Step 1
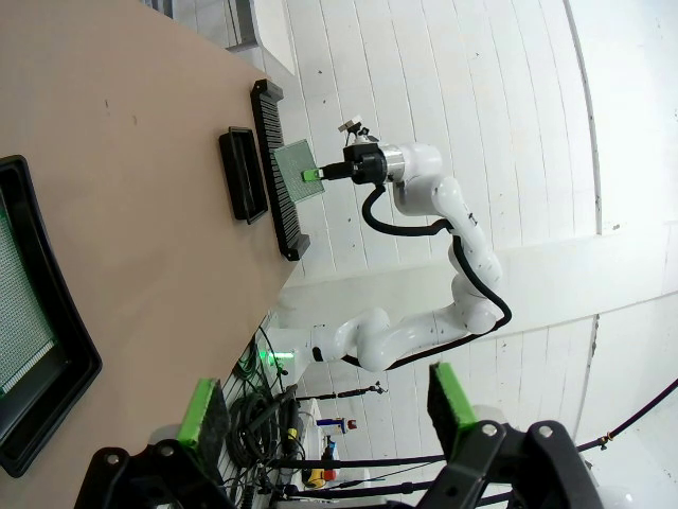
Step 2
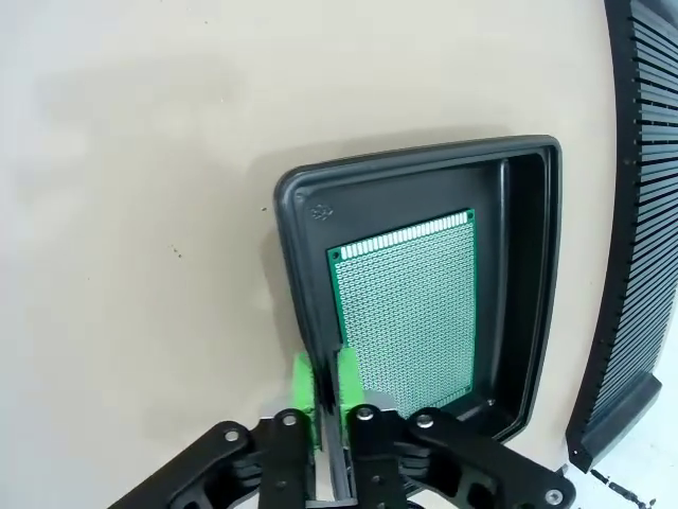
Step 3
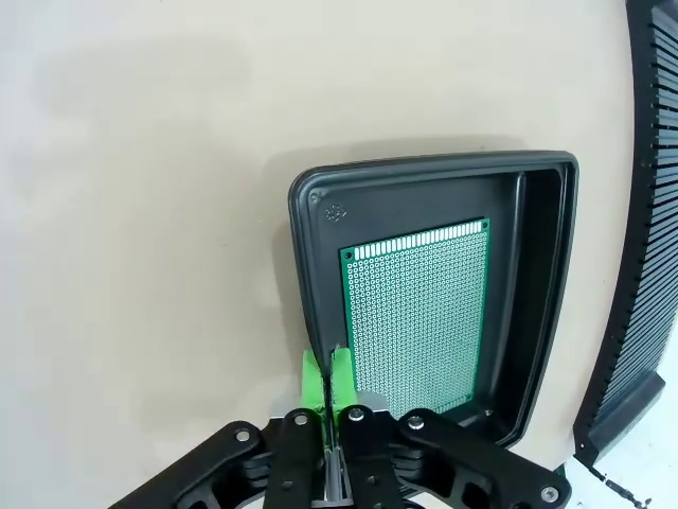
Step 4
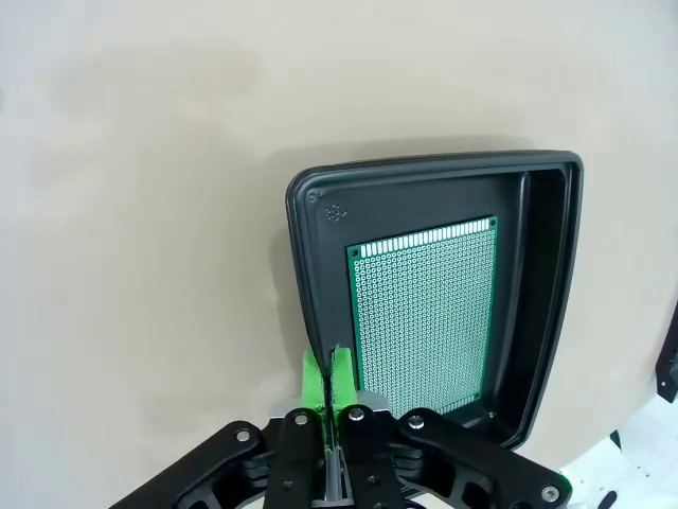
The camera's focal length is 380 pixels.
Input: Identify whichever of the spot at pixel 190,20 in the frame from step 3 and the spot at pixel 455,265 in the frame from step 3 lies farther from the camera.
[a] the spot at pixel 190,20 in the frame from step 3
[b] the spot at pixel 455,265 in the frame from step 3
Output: b
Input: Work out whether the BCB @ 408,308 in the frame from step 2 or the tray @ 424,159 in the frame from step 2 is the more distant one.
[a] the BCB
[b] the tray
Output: a
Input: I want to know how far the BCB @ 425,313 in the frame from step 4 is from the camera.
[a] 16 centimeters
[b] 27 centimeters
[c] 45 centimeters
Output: a
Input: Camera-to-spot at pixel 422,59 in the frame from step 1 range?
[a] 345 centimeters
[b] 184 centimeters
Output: b
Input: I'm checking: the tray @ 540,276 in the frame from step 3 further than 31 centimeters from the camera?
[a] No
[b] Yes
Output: a
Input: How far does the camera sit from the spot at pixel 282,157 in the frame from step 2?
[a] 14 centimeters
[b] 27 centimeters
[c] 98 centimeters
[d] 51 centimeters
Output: a
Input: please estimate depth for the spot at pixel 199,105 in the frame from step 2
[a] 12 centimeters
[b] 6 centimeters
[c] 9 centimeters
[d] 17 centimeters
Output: a
